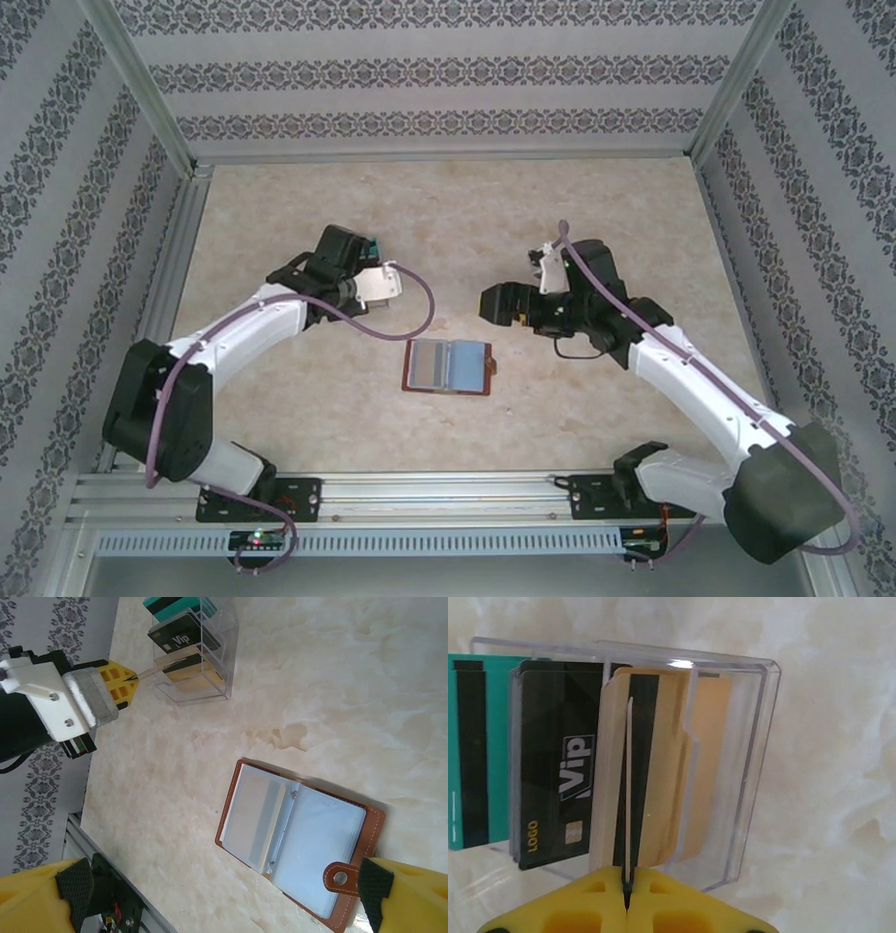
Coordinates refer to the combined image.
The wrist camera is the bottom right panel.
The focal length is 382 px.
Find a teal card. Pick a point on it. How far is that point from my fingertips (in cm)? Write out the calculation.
Where the fingertips would meet: at (628, 889), depth ~ 9.4 cm
Teal card: at (467, 757), depth ~ 17.2 cm
Ahead = object depth - fingertip depth = 17.2 - 9.4 = 7.8 cm
Right of the fingertips ~ -7.2 cm
Down from the fingertips ~ -3.1 cm
Distance = sqrt(ahead**2 + right**2 + down**2) = sqrt(7.8**2 + (-7.2)**2 + (-3.1)**2) = 11.1 cm
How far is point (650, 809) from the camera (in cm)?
15.9
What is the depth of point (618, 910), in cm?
7.0
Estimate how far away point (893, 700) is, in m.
0.14
